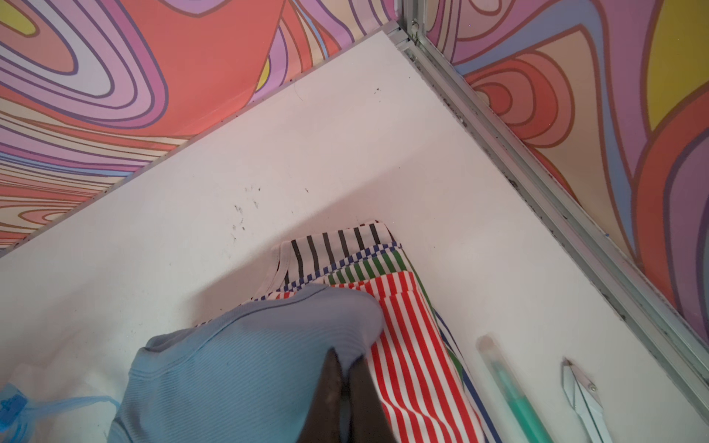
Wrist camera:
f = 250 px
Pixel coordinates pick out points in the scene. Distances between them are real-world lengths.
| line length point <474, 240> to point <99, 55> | 49.8 cm |
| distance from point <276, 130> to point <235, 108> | 11.0 cm |
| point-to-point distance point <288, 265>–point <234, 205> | 12.7 cm |
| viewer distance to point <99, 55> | 31.5 cm |
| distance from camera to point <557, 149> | 27.1 cm |
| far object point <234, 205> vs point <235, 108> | point <235, 108> |
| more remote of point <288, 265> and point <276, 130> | point <276, 130> |
